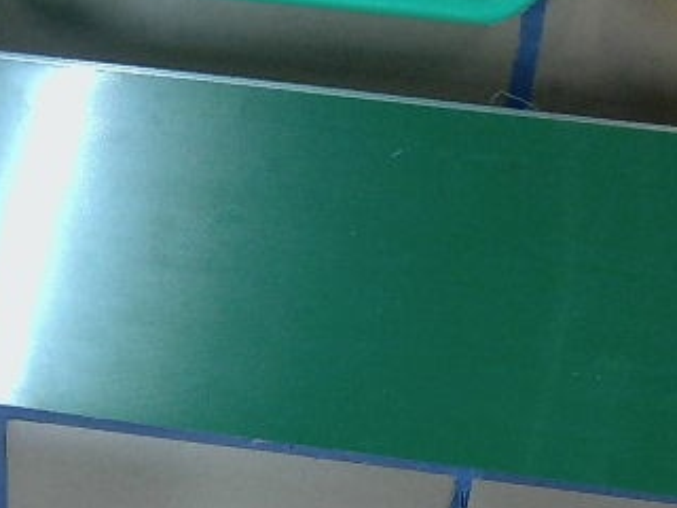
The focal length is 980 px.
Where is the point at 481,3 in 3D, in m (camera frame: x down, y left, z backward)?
(-0.103, -0.059, -0.410)

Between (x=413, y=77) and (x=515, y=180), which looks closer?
(x=515, y=180)

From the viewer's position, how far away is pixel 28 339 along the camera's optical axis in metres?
0.427

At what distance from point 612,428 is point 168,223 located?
7.94 inches

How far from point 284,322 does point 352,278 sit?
0.035 metres

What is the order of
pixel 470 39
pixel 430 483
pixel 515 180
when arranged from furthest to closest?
1. pixel 430 483
2. pixel 470 39
3. pixel 515 180

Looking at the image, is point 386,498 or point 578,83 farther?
point 386,498

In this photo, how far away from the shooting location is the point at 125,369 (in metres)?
0.425

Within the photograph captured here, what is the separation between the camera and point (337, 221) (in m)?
0.396

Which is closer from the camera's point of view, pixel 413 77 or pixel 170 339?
pixel 170 339

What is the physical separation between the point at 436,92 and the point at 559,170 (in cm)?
8.9

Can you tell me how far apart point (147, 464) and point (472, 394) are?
19.5 cm

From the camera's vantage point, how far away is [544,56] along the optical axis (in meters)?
0.438

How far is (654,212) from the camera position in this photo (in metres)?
0.378

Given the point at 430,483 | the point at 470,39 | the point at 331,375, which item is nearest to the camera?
the point at 331,375

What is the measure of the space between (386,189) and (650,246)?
10.5 centimetres

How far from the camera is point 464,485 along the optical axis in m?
0.491

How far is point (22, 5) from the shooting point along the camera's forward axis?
1.515 feet

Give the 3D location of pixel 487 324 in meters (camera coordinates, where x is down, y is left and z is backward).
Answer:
(0.029, -0.061, -0.399)

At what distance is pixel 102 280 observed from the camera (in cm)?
41.6

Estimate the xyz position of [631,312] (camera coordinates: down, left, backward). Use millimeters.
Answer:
(23, -117, -389)

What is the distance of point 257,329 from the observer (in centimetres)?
41.2
